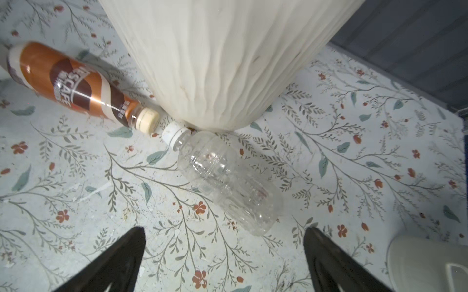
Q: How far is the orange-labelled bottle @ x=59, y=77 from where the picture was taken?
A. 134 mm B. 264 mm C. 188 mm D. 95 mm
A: C.
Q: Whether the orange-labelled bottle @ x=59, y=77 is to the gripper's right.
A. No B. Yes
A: A.
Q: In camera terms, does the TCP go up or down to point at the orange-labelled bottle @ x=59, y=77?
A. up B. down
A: A.
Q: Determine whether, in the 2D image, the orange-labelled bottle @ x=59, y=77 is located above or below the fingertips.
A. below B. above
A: B.
